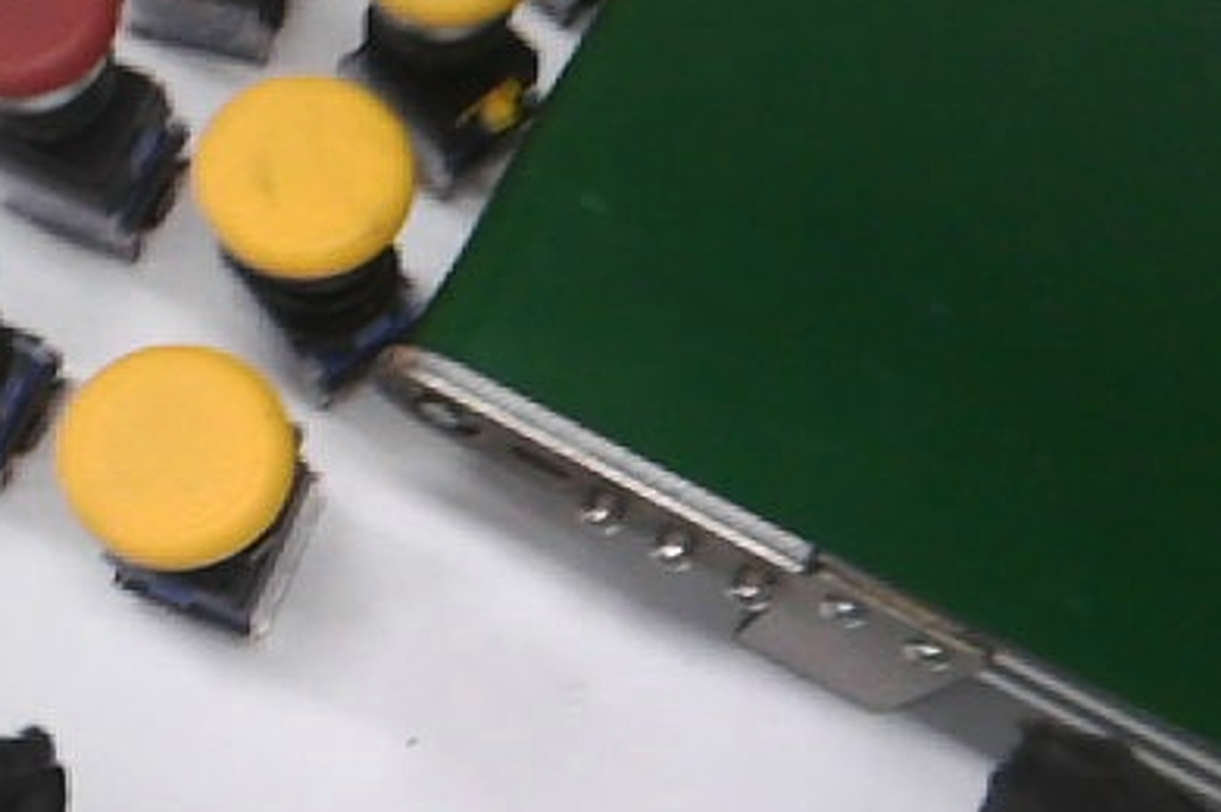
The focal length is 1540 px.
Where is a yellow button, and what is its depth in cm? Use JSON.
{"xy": [179, 435], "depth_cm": 24.9}
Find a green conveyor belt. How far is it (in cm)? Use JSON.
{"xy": [1047, 254], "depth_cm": 27.6}
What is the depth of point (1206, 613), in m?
0.259
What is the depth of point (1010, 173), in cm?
28.0
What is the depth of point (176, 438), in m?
0.249
